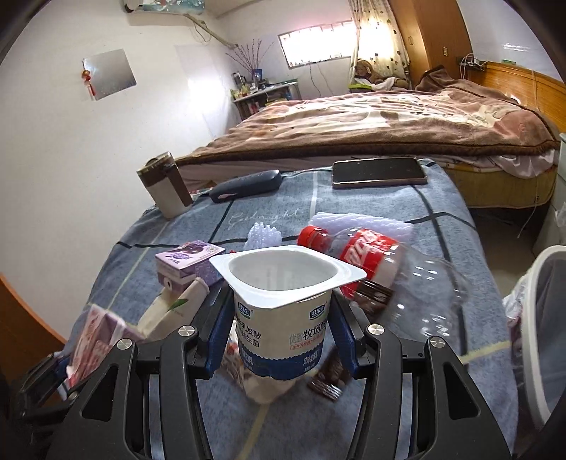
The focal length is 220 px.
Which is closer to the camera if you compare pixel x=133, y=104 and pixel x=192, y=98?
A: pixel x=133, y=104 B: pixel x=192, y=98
A: pixel x=133, y=104
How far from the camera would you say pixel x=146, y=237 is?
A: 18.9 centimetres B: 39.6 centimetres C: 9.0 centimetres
B: 39.6 centimetres
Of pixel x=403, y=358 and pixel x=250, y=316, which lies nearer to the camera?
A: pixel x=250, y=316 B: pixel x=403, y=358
B: pixel x=403, y=358
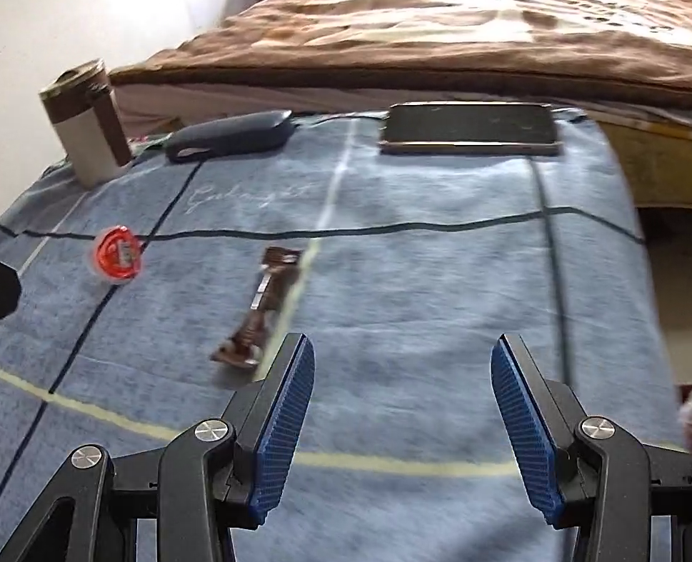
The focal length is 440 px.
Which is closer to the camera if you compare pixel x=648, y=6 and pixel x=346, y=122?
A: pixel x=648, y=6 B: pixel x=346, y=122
B: pixel x=346, y=122
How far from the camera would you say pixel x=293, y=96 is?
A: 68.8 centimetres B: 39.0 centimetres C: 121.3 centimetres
A: 68.8 centimetres
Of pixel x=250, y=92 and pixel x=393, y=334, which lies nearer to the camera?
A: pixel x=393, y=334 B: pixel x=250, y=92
A: pixel x=393, y=334
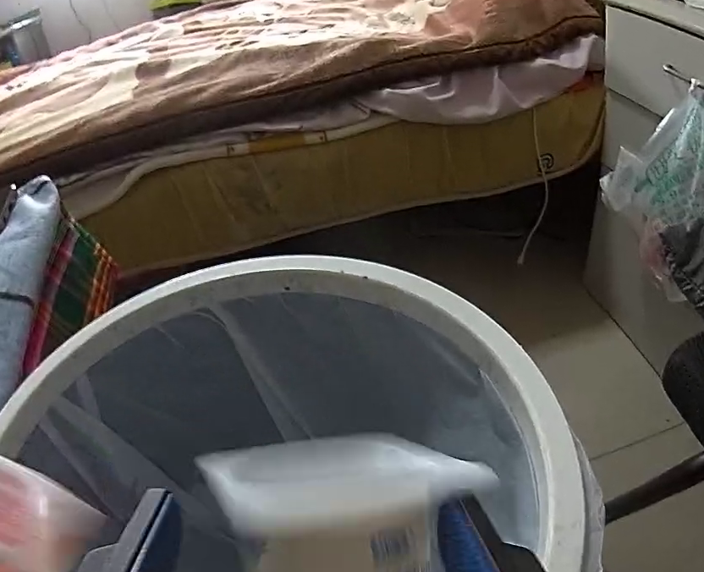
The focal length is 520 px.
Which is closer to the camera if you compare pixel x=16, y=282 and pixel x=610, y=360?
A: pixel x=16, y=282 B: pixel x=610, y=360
A: pixel x=16, y=282
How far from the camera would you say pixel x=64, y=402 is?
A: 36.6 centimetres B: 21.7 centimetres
B: 21.7 centimetres
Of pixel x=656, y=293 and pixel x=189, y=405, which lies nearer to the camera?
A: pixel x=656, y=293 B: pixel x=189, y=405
B: pixel x=189, y=405
